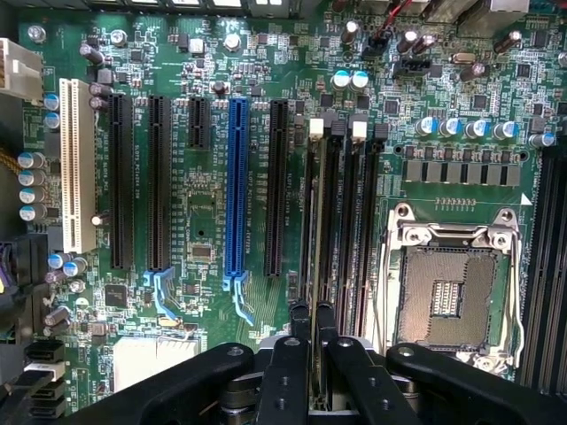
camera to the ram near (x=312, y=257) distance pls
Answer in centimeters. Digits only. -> 18.8
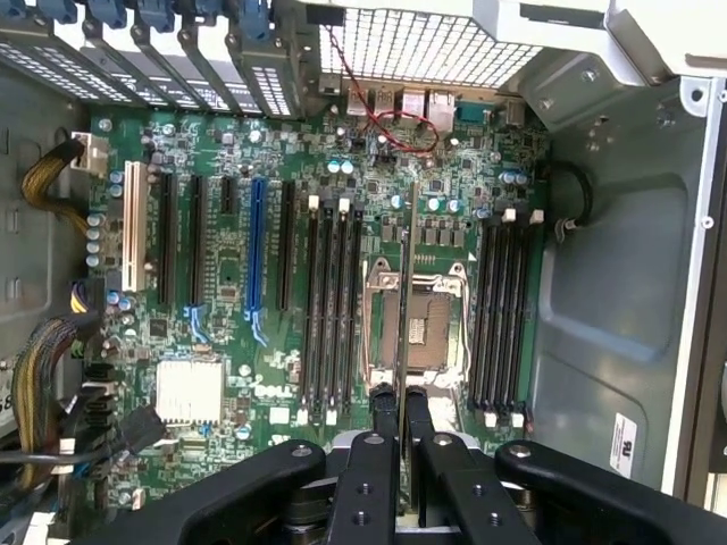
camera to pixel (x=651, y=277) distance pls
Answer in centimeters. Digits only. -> 21.2
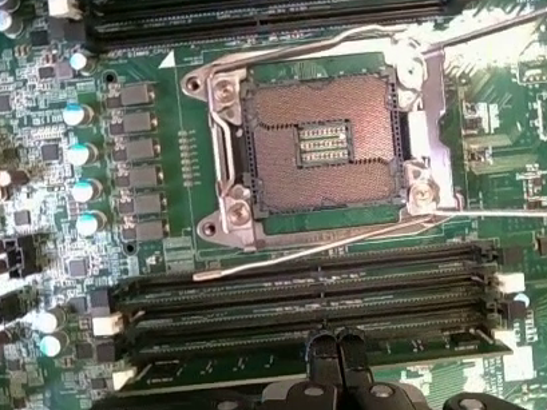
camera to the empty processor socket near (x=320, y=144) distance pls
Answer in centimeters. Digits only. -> 20.1
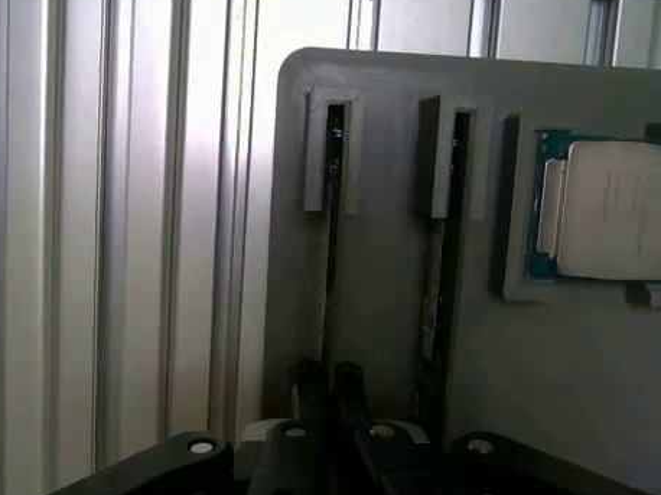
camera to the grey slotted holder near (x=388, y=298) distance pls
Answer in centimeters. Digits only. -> 18.6
